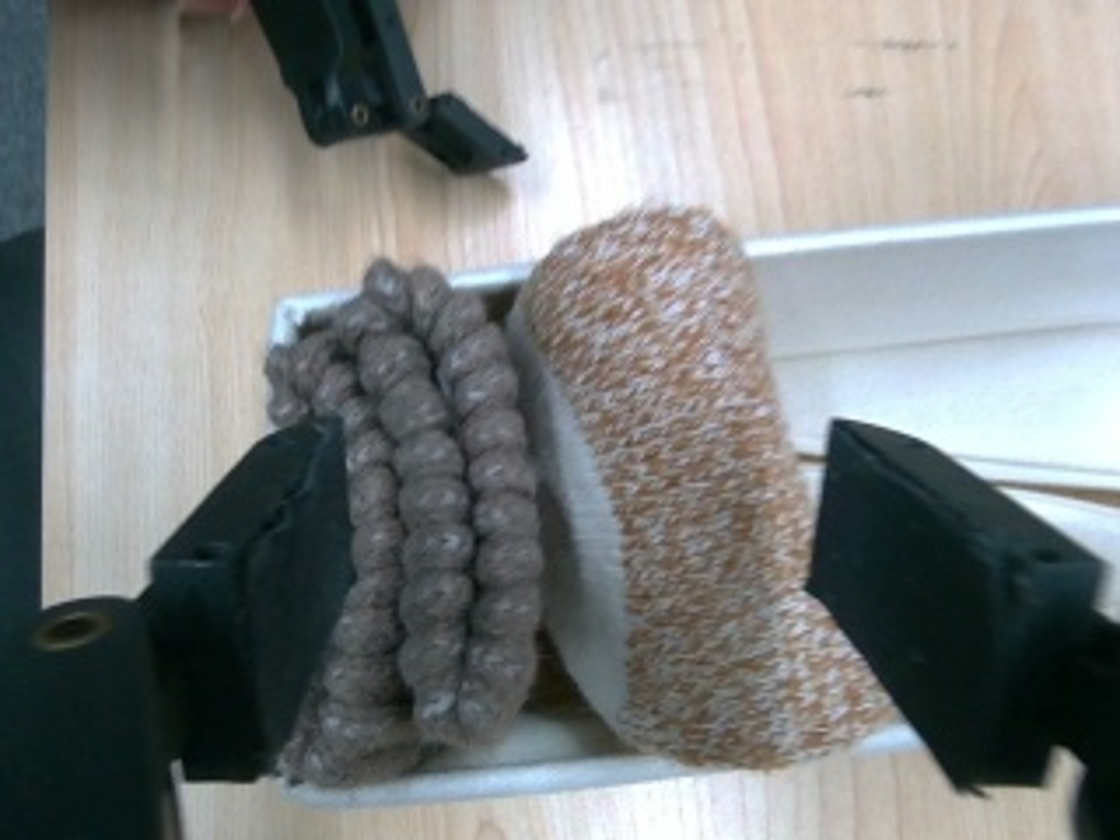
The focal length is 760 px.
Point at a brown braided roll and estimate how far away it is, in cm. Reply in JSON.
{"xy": [397, 365], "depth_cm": 14.2}
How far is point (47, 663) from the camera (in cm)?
6.2
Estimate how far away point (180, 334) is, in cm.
25.3
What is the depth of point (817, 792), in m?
0.236
